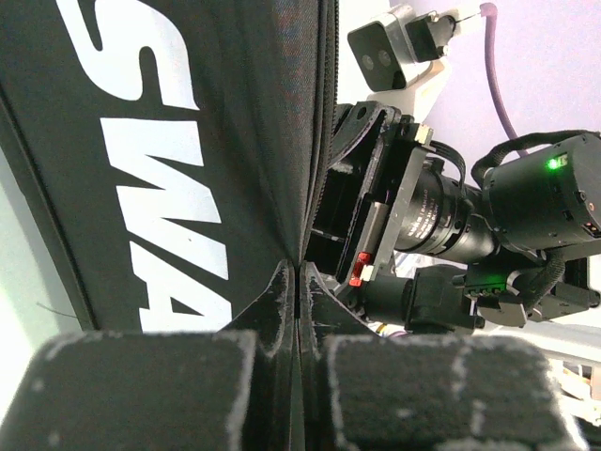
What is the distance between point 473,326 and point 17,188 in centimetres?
40.1

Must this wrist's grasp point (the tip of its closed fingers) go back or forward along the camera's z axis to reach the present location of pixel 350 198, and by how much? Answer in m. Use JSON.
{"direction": "forward", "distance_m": 0.058}

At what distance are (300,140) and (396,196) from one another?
0.310 ft

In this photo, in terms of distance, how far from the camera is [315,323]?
0.282ft

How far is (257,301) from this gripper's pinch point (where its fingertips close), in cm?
4.9

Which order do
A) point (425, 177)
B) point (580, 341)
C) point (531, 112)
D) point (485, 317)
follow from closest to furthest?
1. point (425, 177)
2. point (485, 317)
3. point (580, 341)
4. point (531, 112)

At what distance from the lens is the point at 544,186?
192 millimetres

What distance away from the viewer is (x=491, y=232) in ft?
0.81

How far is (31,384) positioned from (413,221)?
8.11 inches

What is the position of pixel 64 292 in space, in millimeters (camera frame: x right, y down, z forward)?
(-140, 41, 211)

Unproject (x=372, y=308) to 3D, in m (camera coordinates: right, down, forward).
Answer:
(0.087, 0.109, 0.469)

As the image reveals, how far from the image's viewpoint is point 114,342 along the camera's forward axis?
0.112ft

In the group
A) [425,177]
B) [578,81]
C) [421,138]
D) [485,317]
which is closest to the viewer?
[421,138]

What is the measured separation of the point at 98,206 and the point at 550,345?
41.8cm

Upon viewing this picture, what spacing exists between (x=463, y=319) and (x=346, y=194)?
261 mm

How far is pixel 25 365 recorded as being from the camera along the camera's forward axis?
0.19 metres

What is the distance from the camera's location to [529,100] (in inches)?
22.69

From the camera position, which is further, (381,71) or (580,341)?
(580,341)

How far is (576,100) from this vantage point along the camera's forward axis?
0.55 meters

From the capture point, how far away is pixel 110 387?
0.102ft

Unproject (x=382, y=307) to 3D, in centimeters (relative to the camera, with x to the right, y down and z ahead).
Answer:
(9.9, 10.6, 46.0)

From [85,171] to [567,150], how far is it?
9.81 inches

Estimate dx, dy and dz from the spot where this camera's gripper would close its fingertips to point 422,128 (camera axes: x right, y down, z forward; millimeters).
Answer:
(64, -68, 43)

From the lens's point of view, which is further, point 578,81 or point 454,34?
point 578,81

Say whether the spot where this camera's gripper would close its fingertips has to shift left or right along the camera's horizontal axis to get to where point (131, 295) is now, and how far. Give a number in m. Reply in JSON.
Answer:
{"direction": "left", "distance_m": 0.102}

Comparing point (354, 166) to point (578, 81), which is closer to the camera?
point (354, 166)

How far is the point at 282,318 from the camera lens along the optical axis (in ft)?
0.29
